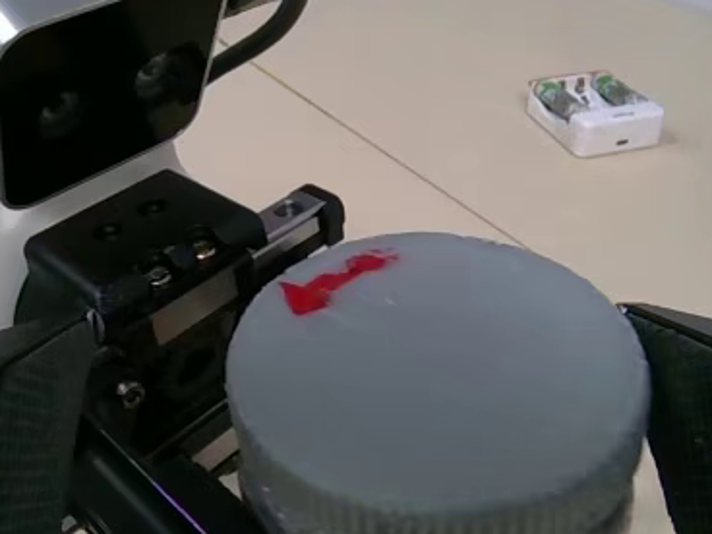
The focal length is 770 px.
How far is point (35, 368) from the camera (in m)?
0.081
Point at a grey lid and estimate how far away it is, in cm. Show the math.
Pixel: (444, 411)
Edge pixels: (231, 400), (649, 400)
Size in pixels = 649 - 231 = 418 px
Actual size ~ 4.6 cm
Depth = focal length * actual size / size in pixels = 770 * 4.6 / 418 = 8.5 cm
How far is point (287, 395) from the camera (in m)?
0.085
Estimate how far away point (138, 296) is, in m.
0.129
